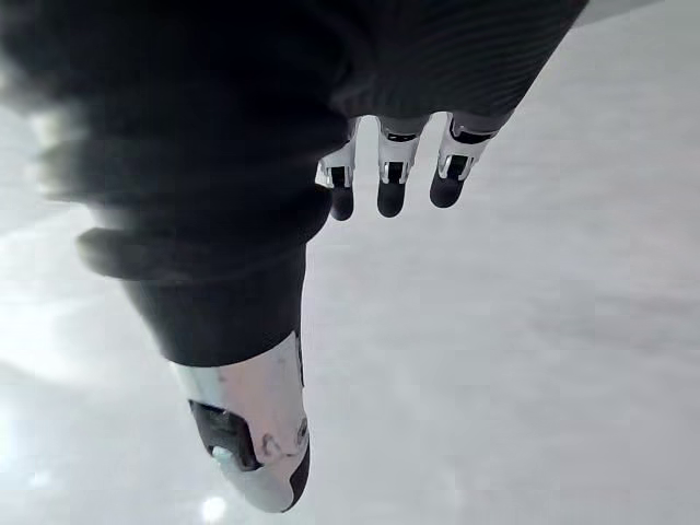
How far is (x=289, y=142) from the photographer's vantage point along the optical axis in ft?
0.153

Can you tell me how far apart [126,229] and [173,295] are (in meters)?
0.012

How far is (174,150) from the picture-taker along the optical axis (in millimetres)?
42

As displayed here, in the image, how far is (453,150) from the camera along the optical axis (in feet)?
0.457

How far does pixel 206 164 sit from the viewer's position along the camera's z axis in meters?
0.043

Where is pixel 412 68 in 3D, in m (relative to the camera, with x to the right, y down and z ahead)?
(0.013, -0.036, 0.058)

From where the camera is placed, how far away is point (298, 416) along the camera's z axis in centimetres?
7.6

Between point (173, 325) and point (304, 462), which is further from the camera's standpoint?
point (304, 462)

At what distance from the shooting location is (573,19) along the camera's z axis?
60 mm

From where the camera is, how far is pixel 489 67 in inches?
2.45

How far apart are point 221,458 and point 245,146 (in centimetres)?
6.5

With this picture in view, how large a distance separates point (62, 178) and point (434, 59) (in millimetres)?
60

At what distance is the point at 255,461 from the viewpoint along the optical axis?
72mm

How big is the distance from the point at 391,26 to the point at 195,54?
1.16 inches

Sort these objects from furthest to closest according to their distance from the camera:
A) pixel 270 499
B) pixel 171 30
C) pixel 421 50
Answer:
1. pixel 270 499
2. pixel 421 50
3. pixel 171 30

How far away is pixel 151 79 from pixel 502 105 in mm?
75

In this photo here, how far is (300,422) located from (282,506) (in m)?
0.025

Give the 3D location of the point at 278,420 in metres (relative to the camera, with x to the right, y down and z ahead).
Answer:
(-0.014, 0.032, 0.072)

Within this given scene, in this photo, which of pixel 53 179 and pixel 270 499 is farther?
pixel 270 499

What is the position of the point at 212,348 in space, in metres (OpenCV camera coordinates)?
(-0.023, 0.013, 0.059)

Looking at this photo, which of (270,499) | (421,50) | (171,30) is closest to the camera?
(171,30)

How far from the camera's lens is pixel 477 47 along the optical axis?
57 millimetres

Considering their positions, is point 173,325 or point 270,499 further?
point 270,499
